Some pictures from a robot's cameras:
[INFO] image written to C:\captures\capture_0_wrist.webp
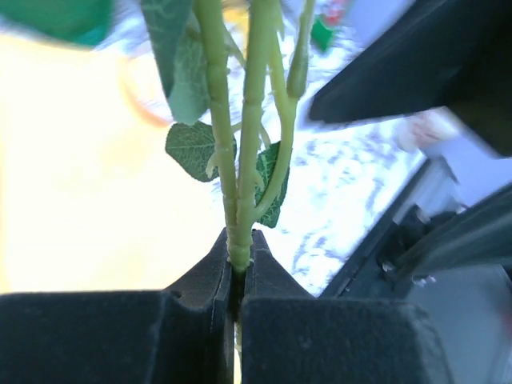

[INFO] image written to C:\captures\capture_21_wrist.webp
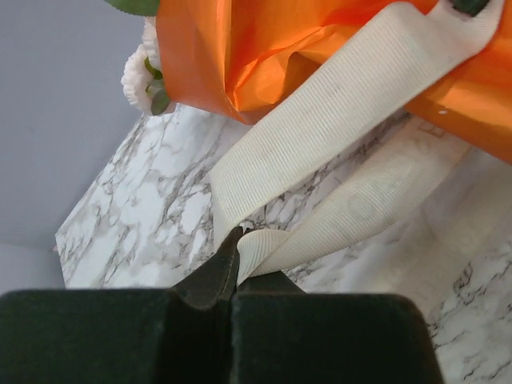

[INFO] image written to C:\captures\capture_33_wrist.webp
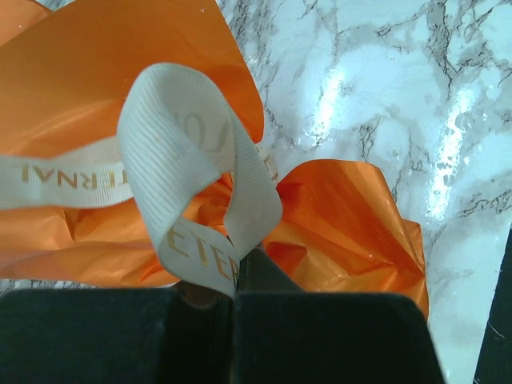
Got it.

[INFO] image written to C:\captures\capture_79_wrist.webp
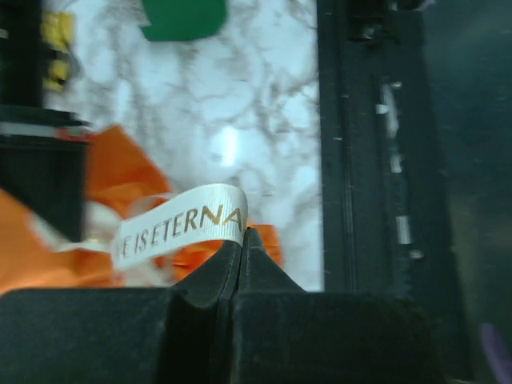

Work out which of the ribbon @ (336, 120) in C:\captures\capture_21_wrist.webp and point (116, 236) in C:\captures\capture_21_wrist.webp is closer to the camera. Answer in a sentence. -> Looking at the ribbon @ (336, 120) in C:\captures\capture_21_wrist.webp and point (116, 236) in C:\captures\capture_21_wrist.webp, the camera sits closer to the ribbon @ (336, 120) in C:\captures\capture_21_wrist.webp.
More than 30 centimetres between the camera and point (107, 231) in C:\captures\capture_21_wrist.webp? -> Yes
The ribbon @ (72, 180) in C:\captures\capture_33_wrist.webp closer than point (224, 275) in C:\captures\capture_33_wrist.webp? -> No
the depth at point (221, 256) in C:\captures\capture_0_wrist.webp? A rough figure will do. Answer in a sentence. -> Point (221, 256) in C:\captures\capture_0_wrist.webp lies at roughly 11 centimetres from the camera.
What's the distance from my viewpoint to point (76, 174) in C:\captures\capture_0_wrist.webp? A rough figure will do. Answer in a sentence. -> Point (76, 174) in C:\captures\capture_0_wrist.webp lies at roughly 37 centimetres from the camera.
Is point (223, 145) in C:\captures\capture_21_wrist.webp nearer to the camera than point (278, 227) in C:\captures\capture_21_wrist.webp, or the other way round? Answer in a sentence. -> Between point (278, 227) in C:\captures\capture_21_wrist.webp and point (223, 145) in C:\captures\capture_21_wrist.webp, the one more in the foreground is point (278, 227) in C:\captures\capture_21_wrist.webp.
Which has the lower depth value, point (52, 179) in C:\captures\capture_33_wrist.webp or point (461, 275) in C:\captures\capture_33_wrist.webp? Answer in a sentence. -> Weighing point (52, 179) in C:\captures\capture_33_wrist.webp against point (461, 275) in C:\captures\capture_33_wrist.webp for camera distance, the nearer is point (52, 179) in C:\captures\capture_33_wrist.webp.
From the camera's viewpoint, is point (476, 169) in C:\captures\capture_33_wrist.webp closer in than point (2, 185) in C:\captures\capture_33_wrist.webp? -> No
